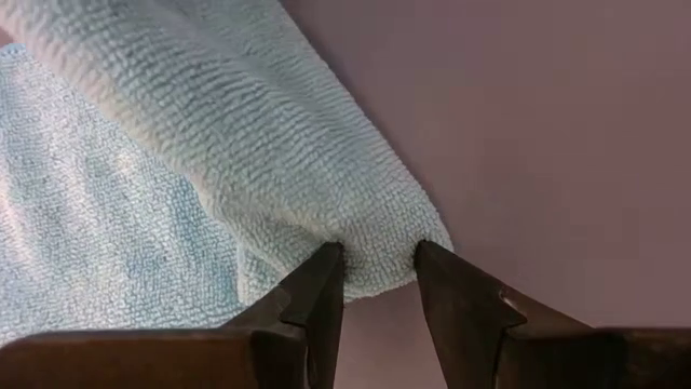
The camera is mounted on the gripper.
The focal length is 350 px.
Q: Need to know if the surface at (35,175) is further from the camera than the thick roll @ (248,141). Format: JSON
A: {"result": true}
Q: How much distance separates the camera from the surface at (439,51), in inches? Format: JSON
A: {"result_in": 4.6}
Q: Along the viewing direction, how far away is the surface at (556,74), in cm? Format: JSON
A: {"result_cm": 10.9}
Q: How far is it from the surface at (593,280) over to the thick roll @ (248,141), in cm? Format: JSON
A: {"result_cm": 11.0}
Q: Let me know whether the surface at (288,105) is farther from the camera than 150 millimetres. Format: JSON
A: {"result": false}
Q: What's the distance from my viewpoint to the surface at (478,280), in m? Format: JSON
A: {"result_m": 0.077}
